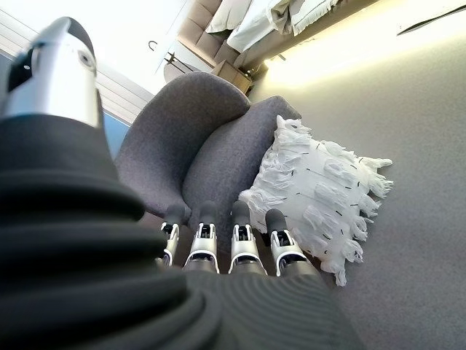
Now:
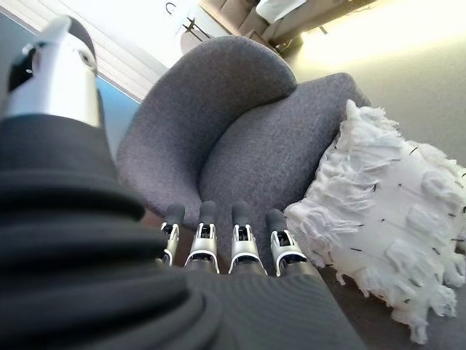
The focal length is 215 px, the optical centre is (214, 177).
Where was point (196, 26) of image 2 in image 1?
[176, 59]
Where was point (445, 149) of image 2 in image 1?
[359, 145]
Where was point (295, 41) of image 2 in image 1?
[262, 67]
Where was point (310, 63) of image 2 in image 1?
[274, 84]
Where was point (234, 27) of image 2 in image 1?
[209, 57]
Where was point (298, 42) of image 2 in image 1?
[264, 67]
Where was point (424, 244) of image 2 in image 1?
[329, 209]
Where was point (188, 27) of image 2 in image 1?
[169, 60]
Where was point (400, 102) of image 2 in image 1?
[332, 113]
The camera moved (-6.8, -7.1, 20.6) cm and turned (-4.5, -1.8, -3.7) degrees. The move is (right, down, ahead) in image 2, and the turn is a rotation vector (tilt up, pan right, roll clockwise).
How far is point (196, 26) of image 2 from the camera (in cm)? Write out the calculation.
Match in image 1: (176, 59)
Lens distortion: small
Corrected for the turn = (176, 59) rotated by (4.5, 1.8, 3.7) degrees = (190, 34)
Disparity in y = 34 - 26 = 8 px, too small to triangulate
Depth ~ 177.3 cm
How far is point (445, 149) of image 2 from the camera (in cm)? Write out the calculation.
Match in image 1: (359, 145)
Lens distortion: too large to triangulate
Depth ~ 62.1 cm
